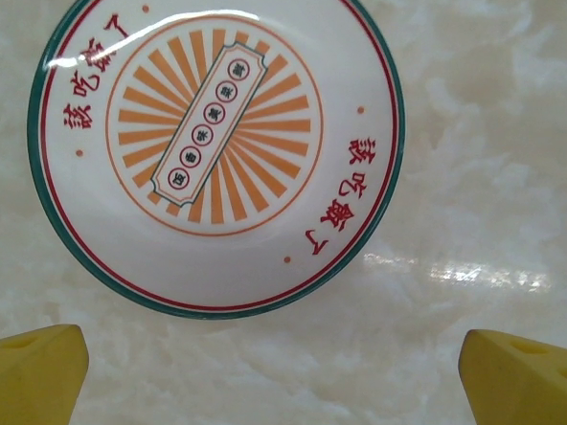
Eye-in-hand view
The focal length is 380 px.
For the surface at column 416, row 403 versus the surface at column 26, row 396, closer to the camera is the surface at column 26, row 396.
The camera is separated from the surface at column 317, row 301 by 22.4 cm.
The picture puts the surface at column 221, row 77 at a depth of 21.2 cm.
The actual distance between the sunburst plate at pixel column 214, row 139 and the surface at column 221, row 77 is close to 3.5 cm.
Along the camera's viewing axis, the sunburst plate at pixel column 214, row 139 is 21.5 cm out.
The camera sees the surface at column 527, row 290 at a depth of 22.1 cm.
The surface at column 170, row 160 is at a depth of 21.5 cm.
